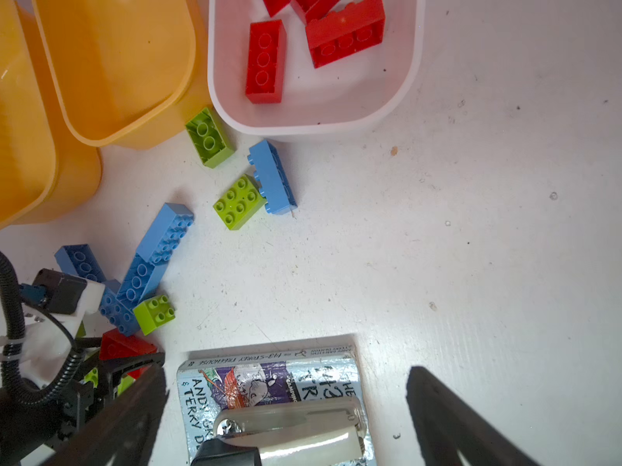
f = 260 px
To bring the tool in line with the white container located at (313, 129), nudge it right.
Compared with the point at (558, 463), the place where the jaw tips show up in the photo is higher.
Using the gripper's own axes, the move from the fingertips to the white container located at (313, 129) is 25 mm right, 63 mm up and 147 mm forward.
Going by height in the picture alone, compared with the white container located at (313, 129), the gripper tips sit lower.
